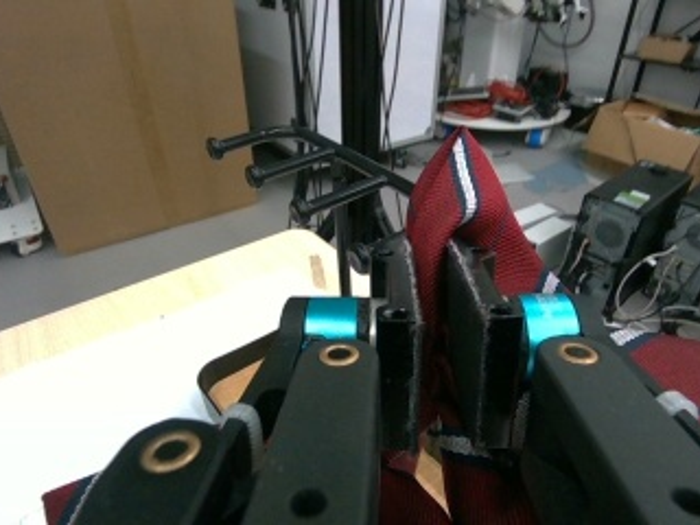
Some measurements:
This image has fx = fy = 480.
Query: ok so the point at 499,156 and the cloth seen at 456,206, which one is further away from the camera in this shot
Result: Comparing how far the point at 499,156 and the cloth seen at 456,206 are from the camera, the farther is the point at 499,156.
Query: Tell me whether the point at 193,208 is closer to the camera than the point at 276,386. (Y/N)
Result: N
Query: please estimate depth for the point at 589,40
Result: Seen from the camera, the point at 589,40 lies at a depth of 281.5 centimeters.
Query: Check: the point at 309,154 nearer than 10 centimeters to camera? (Y/N)
Result: N
Query: Which of these two is further from the camera: the point at 66,366, the point at 530,33?
Result: Of the point at 66,366 and the point at 530,33, the more remote from the camera is the point at 530,33.
